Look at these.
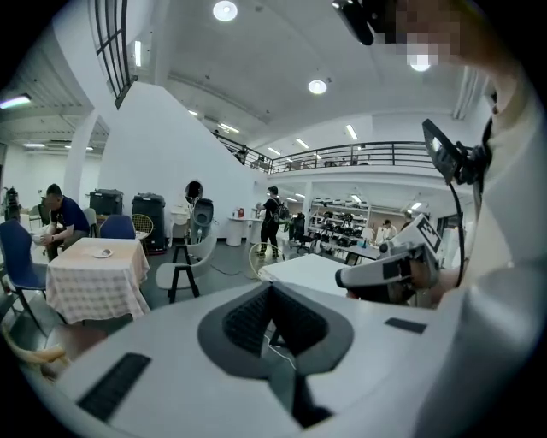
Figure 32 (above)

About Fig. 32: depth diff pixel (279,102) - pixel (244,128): -2.16 m.
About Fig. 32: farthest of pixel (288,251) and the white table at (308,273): Pixel (288,251).
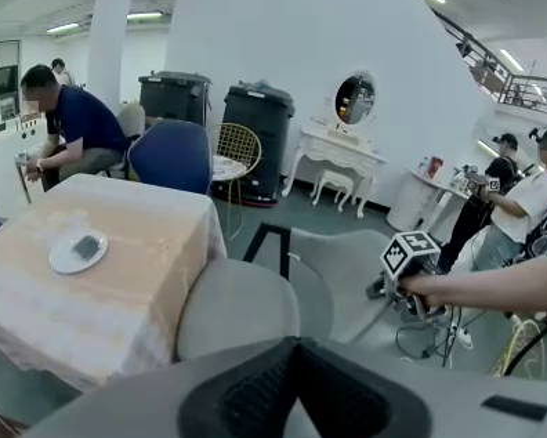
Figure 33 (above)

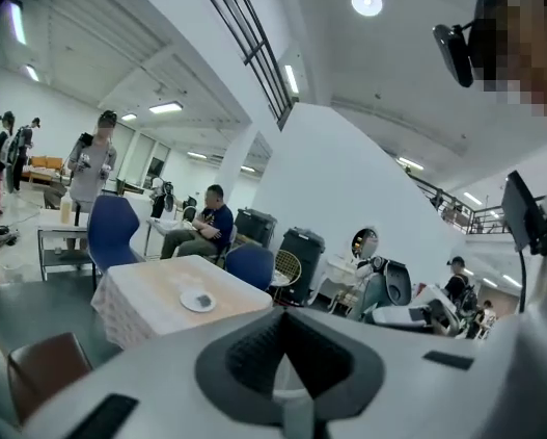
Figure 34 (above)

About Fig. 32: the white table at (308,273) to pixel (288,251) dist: 2.92 m.
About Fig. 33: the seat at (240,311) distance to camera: 0.63 m.
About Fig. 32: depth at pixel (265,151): 7.20 m.
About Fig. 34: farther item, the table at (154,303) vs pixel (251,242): Pixel (251,242).
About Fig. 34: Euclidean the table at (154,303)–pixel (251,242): 1.65 m.
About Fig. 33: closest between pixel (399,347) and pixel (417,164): Pixel (399,347).
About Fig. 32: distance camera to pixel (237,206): 3.67 m.
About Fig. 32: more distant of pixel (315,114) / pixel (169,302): Pixel (315,114).
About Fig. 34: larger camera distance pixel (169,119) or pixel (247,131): Pixel (169,119).
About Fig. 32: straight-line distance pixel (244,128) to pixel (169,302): 8.39 m.
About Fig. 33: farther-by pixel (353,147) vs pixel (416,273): 1.69 m.
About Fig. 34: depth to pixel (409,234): 2.14 m.
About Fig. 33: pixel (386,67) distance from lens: 1.86 m.
